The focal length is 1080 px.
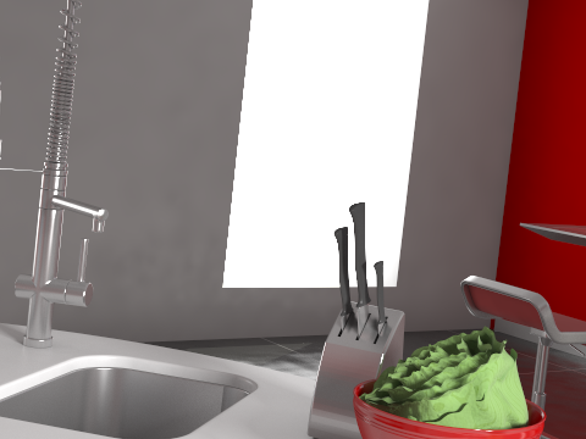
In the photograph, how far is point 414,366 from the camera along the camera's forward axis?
1.30 metres

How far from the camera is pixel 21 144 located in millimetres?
5488

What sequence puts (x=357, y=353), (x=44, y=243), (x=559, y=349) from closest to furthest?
(x=357, y=353), (x=44, y=243), (x=559, y=349)

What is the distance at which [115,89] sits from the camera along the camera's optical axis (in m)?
5.73

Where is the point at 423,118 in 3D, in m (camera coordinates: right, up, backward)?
(0.84, 0.65, -6.94)

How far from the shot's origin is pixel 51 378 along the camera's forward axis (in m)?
1.74

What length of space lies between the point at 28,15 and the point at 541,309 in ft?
10.6

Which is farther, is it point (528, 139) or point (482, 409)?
point (528, 139)

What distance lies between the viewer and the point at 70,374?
1795 mm

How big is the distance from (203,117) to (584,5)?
106 inches

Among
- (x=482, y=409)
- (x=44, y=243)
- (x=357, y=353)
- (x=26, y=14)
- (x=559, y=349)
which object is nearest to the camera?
(x=482, y=409)

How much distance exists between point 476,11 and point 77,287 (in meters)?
5.67

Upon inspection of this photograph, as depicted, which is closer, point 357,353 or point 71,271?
point 357,353

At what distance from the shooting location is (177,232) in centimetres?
605

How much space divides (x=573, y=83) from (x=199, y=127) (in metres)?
2.57

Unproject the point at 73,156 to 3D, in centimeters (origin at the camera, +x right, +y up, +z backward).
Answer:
(-112, 33, -565)

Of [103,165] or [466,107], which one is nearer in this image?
[103,165]

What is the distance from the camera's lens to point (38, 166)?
5.56 m

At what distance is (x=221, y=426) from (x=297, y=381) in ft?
1.03

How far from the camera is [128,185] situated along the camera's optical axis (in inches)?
230

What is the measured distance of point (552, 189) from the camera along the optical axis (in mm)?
7103

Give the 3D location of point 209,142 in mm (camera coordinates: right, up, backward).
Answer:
(-465, 435, -6084)

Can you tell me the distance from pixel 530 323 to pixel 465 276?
3.95m
